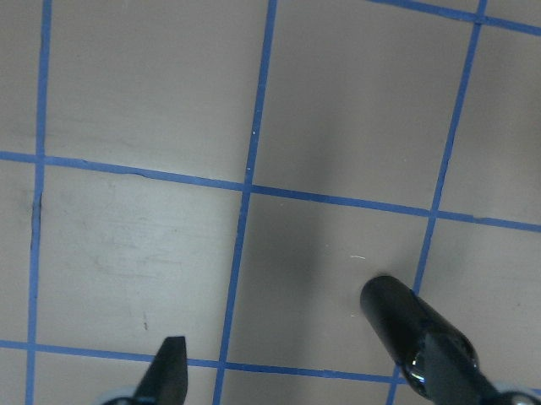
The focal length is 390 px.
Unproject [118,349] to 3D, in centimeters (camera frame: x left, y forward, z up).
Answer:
(20.0, 50.1, -19.0)

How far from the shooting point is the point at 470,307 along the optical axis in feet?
1.742

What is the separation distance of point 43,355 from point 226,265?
261mm

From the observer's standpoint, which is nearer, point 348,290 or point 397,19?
point 397,19

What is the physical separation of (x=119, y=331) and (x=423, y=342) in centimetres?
36.2

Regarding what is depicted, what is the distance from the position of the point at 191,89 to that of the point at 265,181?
137mm

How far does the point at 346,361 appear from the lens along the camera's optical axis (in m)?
0.531

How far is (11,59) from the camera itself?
0.427m

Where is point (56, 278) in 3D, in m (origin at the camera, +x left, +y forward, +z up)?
(0.266, 0.477, -0.093)

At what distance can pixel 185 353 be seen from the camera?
0.476 feet

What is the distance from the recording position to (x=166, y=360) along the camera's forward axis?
0.125 metres

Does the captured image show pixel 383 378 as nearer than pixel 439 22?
No

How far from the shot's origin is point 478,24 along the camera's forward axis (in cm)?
46.1

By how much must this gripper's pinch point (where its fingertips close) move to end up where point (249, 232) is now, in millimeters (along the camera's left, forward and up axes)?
(42, 326, 20)

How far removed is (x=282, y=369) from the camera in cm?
52.5

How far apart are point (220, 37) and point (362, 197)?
25.3cm

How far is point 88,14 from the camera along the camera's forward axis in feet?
1.396

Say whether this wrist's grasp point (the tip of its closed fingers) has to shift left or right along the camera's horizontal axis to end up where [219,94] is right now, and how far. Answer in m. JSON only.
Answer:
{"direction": "left", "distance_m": 0.075}

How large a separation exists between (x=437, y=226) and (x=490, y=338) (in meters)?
0.187

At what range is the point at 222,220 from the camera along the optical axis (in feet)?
1.576

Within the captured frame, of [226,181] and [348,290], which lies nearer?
[226,181]

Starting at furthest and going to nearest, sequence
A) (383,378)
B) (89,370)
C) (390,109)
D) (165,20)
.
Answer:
(383,378) > (89,370) > (390,109) > (165,20)

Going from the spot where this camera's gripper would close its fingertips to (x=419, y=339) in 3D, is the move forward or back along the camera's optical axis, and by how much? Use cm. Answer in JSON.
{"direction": "forward", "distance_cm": 20.7}

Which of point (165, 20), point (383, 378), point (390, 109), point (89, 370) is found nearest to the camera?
point (165, 20)

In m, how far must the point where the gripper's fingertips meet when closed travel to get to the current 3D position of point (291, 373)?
0.406

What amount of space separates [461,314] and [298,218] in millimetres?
264

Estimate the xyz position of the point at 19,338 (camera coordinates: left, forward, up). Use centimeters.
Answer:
(31.9, 48.8, -17.2)
